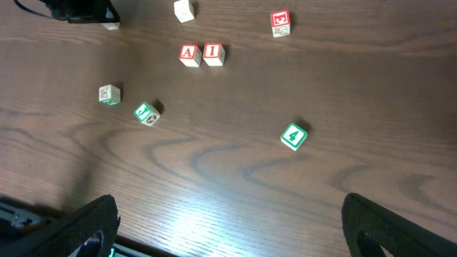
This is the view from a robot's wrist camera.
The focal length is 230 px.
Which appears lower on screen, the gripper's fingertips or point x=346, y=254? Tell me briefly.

Point x=346, y=254 is lower in the frame.

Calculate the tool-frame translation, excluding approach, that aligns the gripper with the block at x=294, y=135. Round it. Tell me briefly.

You'd move 10 centimeters to the right and 8 centimeters down.

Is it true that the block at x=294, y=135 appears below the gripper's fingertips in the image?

No.

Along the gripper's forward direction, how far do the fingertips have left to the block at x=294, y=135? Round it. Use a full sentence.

Along the tool axis, the block at x=294, y=135 sits beyond the tool tip by 24 centimeters.

